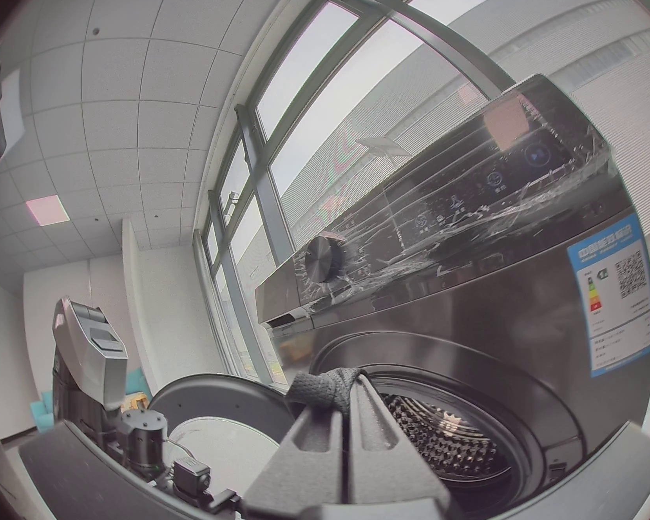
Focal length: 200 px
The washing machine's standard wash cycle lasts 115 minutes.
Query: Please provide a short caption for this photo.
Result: Robotic gripper before a front-loading washing machine
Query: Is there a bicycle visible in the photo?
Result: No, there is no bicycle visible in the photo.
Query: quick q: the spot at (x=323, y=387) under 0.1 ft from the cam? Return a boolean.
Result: false
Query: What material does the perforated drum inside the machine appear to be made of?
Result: The drum appears to be made of shiny metal.
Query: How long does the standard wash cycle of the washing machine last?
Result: The standard wash cycle lasts 115 minutes.
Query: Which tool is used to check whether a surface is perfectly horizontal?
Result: A spirit level
